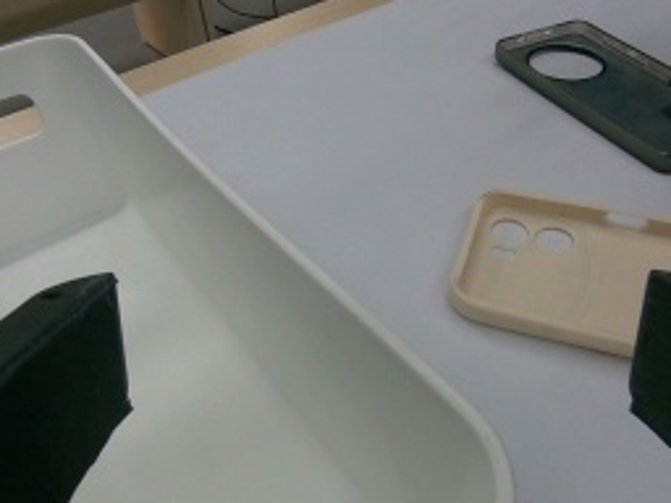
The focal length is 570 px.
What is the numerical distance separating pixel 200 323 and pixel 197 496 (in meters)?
0.077

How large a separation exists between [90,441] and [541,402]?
0.171 metres

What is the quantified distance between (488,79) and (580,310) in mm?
211

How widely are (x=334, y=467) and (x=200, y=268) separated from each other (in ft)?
0.317

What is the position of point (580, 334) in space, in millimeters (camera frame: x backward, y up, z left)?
(-225, -33, -97)

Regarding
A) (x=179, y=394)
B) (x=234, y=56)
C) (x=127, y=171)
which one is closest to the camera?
(x=179, y=394)

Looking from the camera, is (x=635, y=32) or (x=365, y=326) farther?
(x=635, y=32)

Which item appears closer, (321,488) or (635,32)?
(321,488)

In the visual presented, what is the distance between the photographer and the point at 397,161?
330 mm

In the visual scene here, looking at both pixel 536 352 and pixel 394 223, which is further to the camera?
pixel 394 223

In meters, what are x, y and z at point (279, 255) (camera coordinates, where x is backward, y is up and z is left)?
(-0.150, -0.001, 0.015)

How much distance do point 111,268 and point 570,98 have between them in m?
0.290

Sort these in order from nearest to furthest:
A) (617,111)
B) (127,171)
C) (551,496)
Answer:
(551,496)
(127,171)
(617,111)

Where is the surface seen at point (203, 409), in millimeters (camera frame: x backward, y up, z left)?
(-216, -60, 50)

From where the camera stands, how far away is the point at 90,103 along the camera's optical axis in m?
0.265

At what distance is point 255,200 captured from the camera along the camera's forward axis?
0.311 m

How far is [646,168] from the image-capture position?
1.016ft

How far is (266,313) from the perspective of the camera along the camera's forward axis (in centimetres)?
18.9

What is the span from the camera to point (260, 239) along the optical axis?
15.6 centimetres

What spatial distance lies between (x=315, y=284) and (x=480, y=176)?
0.201m

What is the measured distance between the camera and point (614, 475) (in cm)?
18.7

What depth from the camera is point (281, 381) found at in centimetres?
21.3

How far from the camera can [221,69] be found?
1.435 ft
